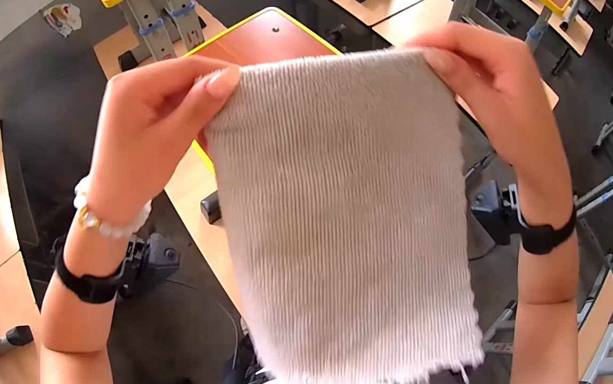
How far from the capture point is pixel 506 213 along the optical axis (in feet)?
0.847

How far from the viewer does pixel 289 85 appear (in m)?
0.157

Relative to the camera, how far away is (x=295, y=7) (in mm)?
1503

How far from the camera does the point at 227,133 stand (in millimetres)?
164

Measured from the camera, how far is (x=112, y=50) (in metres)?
0.924

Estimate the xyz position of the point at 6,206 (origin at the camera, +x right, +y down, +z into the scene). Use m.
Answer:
(-0.972, 0.069, 0.751)

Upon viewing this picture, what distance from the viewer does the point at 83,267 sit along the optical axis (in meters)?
0.193

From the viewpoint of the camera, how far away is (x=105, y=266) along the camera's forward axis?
20.6 centimetres

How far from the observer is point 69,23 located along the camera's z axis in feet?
2.767

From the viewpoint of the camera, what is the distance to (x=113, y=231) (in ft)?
0.568
